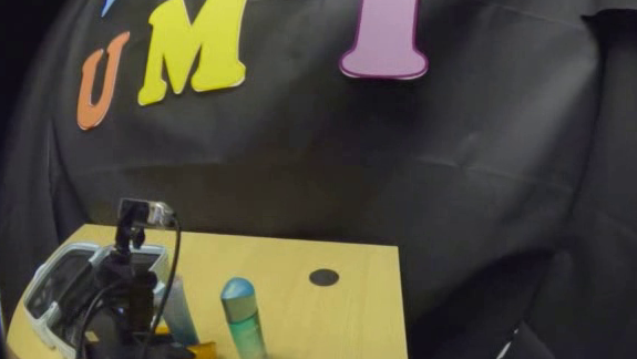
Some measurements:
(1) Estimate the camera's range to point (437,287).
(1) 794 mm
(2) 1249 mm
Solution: 1
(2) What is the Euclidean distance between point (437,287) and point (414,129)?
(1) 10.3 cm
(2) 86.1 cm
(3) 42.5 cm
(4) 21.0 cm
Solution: 3
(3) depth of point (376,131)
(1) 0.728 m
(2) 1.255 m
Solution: 1
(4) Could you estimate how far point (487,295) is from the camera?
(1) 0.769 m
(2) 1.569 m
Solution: 1
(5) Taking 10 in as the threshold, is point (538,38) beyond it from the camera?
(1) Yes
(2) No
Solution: 1
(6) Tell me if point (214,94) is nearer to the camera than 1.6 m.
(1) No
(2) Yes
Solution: 2
